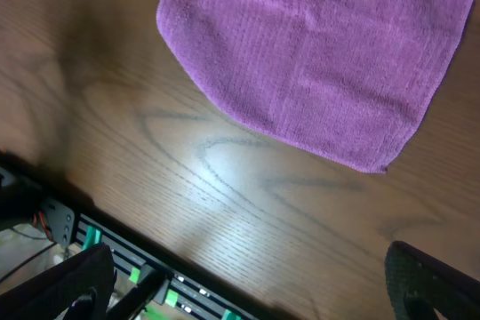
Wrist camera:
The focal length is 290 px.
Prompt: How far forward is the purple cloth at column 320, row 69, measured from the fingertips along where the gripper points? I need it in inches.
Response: About 9.6 in.

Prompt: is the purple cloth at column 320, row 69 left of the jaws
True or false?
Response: False

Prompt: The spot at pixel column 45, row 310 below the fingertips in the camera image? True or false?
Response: True.

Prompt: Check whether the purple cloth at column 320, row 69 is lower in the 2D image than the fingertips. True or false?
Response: False.

